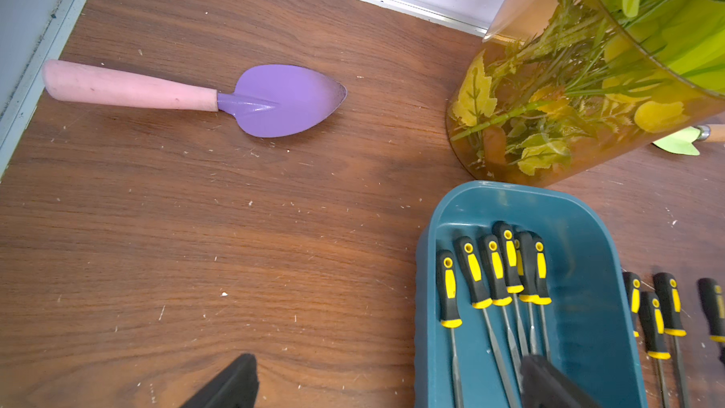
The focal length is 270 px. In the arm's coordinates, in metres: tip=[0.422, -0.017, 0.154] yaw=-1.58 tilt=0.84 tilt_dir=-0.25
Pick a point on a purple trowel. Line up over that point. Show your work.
Purple trowel: pixel (282, 100)
Going straight down, the gripper lands at: (343, 329)
Offset right in the image ≈ -0.069 m
Offset up in the image ≈ 0.192 m
Image right, in the arm's axes = (cos(yaw), sin(yaw)) = (cos(-1.58), sin(-1.58)) = (-0.009, -1.000)
Image up, in the arm's axes = (-sin(yaw), cos(yaw)) = (1.000, -0.009)
Move = offset right × image right + offset up × image up = -0.069 × (-0.009, -1.000) + 0.192 × (1.000, -0.009) = (0.193, 0.067) m
Target = tip + move = (0.422, -0.017) + (0.193, 0.067) = (0.615, 0.050) m
Length of the move = √(0.193² + 0.067²) = 0.204 m
Lined up before the move (within 0.02 m)? 0.204 ≥ 0.02, so no
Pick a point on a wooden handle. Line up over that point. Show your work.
Wooden handle: pixel (78, 83)
Going straight down, the gripper lands at: (343, 329)
Offset right in the image ≈ -0.208 m
Offset up in the image ≈ 0.165 m
Image right, in the arm's axes = (cos(yaw), sin(yaw)) = (cos(-1.58), sin(-1.58)) = (-0.009, -1.000)
Image up, in the arm's axes = (-sin(yaw), cos(yaw)) = (1.000, -0.009)
Move = offset right × image right + offset up × image up = -0.208 × (-0.009, -1.000) + 0.165 × (1.000, -0.009) = (0.167, 0.207) m
Target = tip + move = (0.422, -0.017) + (0.167, 0.207) = (0.589, 0.190) m
Length of the move = √(0.167² + 0.207²) = 0.266 m
Lined up before the move (within 0.02 m)? 0.266 ≥ 0.02, so no
